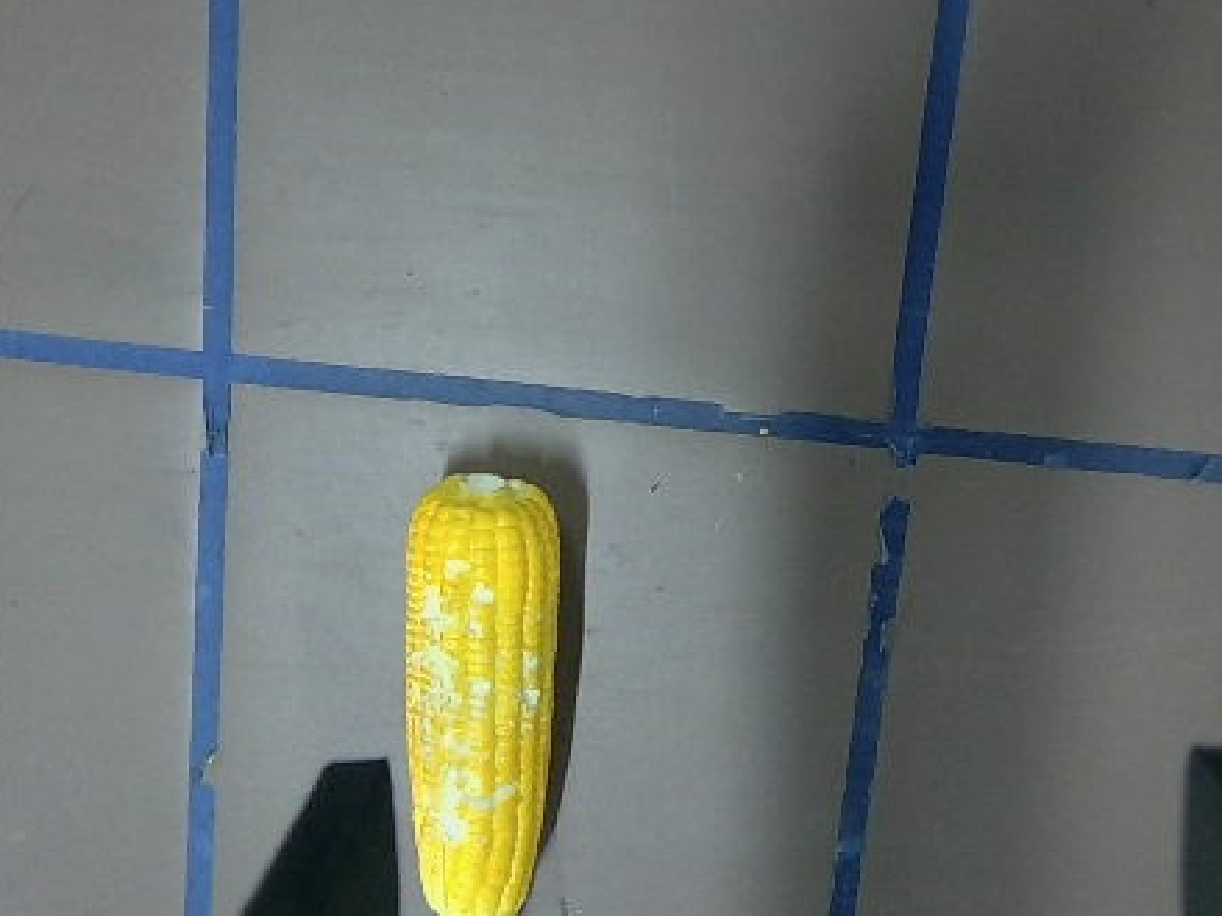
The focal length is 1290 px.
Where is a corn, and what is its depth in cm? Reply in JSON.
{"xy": [482, 566], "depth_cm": 40.7}
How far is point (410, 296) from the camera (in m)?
0.443
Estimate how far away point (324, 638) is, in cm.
46.7
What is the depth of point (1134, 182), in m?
0.427
